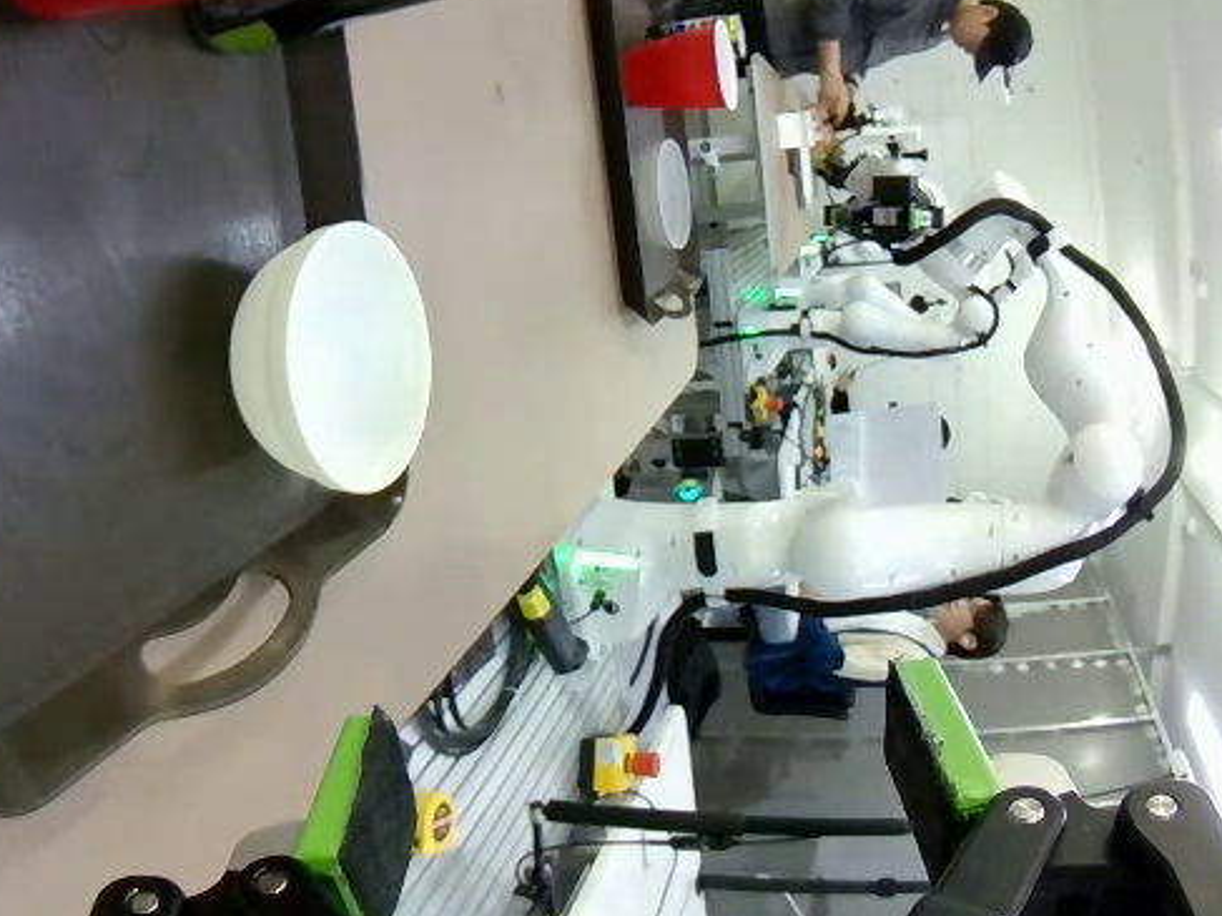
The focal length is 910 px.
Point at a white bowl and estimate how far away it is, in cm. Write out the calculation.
Pixel: (334, 360)
Edges: (329, 227), (329, 488)
Apparent size = 488 - 227 = 261 px
Real size: about 10.3 cm
Depth = focal length * real size / apparent size = 910 * 10.3 / 261 = 35.9 cm
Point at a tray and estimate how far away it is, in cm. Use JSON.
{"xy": [6, 392], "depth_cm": 26.3}
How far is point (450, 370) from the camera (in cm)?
58.4
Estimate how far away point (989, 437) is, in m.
4.22
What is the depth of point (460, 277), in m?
0.60
